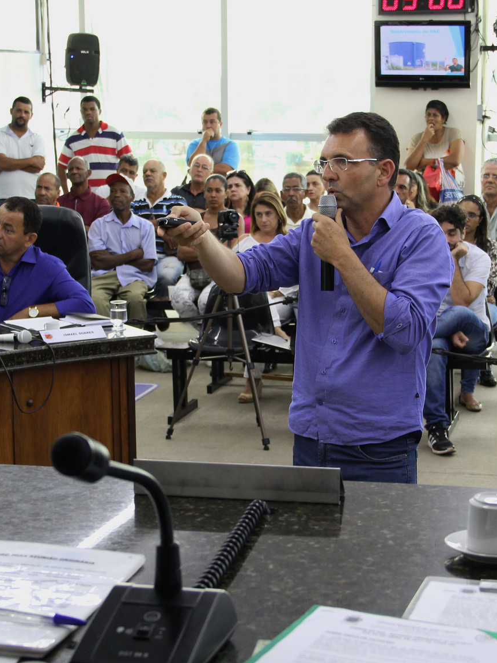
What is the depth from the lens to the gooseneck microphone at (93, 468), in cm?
113.5
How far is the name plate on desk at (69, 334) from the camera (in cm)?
392.8
